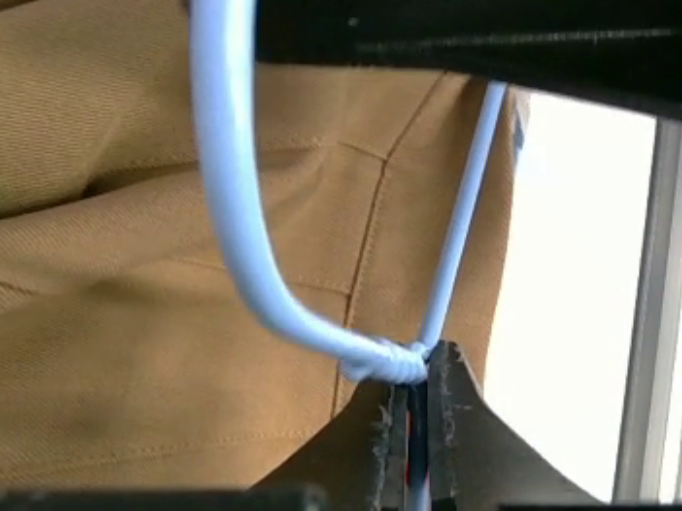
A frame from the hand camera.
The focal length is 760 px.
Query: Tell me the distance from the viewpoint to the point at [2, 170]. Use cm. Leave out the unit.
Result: 15.7
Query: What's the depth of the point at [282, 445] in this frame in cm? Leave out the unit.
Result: 20.2
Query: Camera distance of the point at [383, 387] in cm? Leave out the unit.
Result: 11.5
